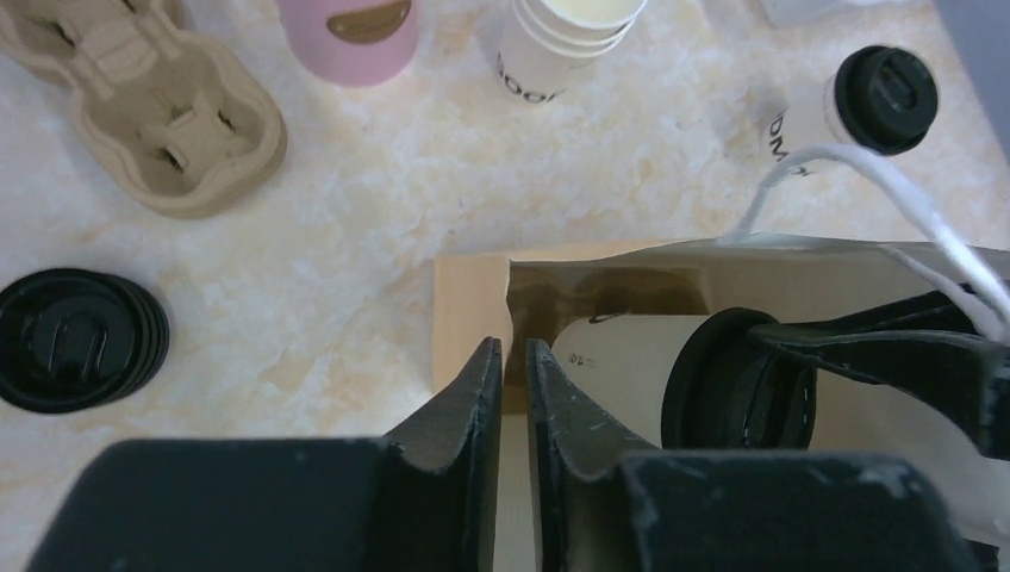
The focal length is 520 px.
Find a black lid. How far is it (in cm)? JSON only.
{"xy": [885, 86], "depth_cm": 39.3}
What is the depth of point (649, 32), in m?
0.492
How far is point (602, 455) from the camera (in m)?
0.072
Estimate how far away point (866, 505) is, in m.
0.031
